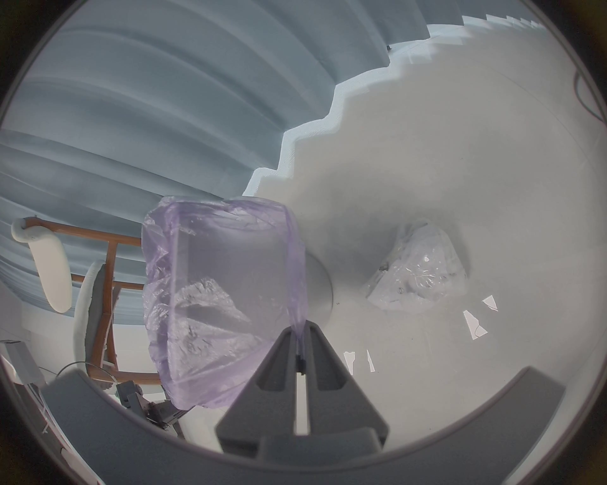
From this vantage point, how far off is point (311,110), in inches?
~13.4 in
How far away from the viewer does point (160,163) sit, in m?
~0.322 m
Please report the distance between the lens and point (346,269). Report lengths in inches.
~10.8 in
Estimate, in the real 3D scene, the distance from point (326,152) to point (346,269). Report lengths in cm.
~27.2 cm
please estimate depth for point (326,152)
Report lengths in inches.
~13.9 in
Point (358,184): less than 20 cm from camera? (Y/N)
N
